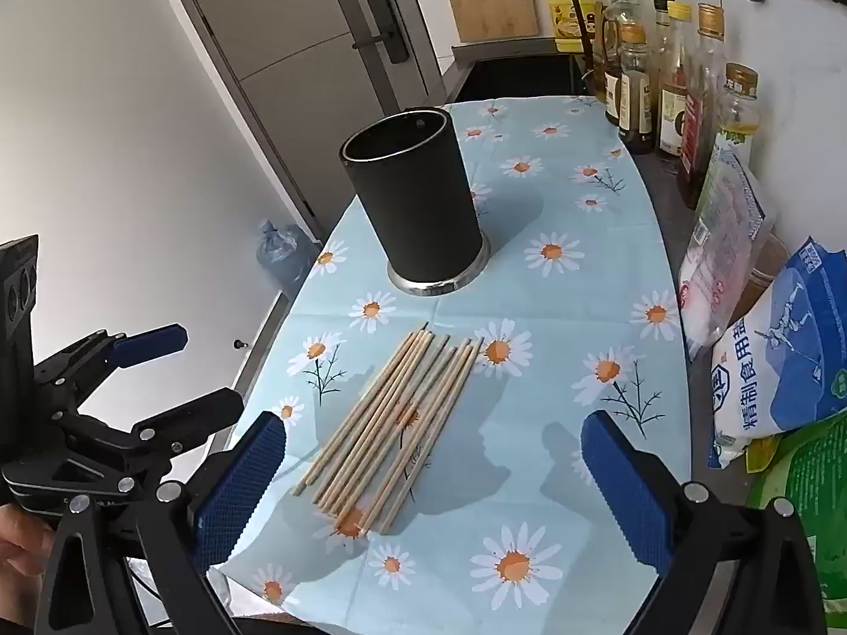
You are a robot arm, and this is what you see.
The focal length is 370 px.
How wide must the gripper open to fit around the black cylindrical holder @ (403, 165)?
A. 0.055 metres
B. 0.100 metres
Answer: B
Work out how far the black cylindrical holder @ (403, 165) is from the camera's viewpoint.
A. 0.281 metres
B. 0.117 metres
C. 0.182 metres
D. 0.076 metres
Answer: A
